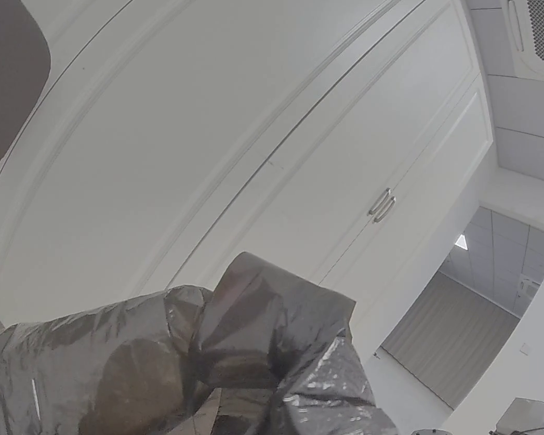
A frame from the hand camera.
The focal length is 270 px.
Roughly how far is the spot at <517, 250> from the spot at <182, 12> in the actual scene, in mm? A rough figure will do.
roughly 4777 millimeters
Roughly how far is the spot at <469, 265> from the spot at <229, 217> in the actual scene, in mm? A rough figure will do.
roughly 5817 millimeters
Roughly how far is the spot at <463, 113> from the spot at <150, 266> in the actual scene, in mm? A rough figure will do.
roughly 1170 millimeters
